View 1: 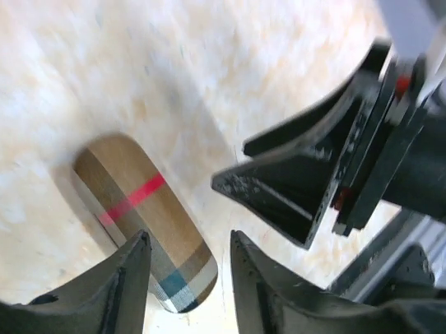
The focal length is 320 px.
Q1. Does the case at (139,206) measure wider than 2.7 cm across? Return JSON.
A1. {"estimate": true}

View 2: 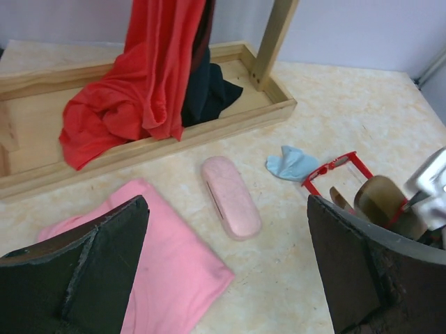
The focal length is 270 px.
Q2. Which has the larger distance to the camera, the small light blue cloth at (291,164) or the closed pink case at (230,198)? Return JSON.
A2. {"estimate": "small light blue cloth"}

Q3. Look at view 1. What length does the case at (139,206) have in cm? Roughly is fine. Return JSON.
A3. {"estimate_cm": 15}

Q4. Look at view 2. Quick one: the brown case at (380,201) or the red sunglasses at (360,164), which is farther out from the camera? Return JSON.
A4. {"estimate": "red sunglasses"}

